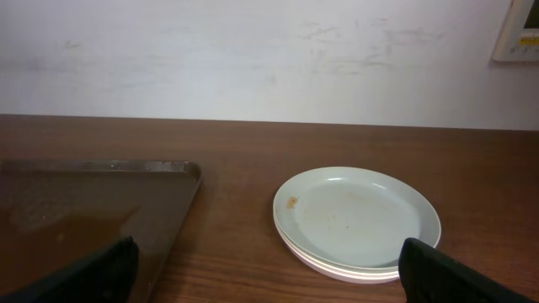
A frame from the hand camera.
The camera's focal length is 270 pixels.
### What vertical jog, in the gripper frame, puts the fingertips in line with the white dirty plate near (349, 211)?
down 148 mm

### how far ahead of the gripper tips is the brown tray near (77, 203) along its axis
247 mm

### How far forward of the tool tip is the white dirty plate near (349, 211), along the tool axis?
217 mm

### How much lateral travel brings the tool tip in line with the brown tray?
left 272 mm

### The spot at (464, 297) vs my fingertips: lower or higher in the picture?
lower

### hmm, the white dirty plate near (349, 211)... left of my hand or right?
right

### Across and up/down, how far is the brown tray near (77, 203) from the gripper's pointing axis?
left 272 mm, down 158 mm

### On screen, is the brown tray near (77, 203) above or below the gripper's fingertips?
above

